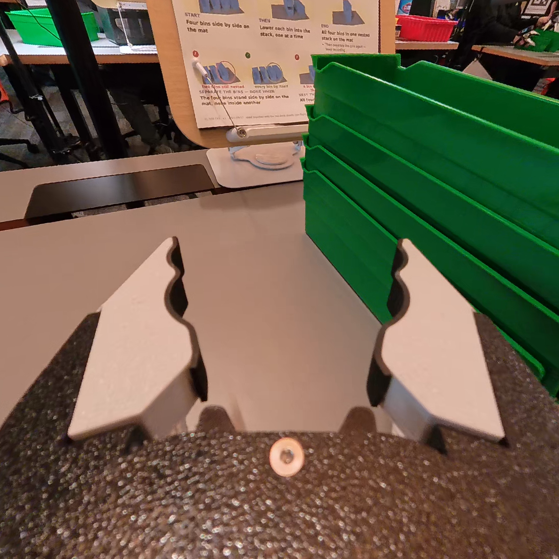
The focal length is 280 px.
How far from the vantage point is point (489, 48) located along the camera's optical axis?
2405mm

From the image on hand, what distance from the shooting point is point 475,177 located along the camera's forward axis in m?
0.149

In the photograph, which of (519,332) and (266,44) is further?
(266,44)

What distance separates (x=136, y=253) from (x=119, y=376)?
1.023 feet

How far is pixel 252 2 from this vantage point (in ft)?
1.057

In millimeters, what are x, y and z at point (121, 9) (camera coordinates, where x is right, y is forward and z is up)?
(-666, 1150, 1148)

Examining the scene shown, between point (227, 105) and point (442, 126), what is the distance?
280 mm

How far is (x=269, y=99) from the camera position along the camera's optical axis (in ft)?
1.177

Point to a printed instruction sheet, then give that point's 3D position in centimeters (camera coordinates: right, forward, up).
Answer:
(273, 27), at (-0.7, 33.8, 32.0)

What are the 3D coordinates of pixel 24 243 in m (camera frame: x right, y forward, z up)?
(-0.307, 0.350, 0.045)

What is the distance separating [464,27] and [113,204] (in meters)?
4.059

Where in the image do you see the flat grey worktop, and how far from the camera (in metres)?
[63, 291], 0.301 metres

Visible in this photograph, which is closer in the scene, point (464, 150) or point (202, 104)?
point (464, 150)

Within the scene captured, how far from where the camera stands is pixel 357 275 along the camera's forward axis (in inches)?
11.50

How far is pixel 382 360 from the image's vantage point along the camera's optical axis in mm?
72

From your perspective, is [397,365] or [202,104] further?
[202,104]

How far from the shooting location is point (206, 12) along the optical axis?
31.1 centimetres

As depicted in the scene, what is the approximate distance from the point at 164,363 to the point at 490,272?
169 mm

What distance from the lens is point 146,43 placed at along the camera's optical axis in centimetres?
130.0
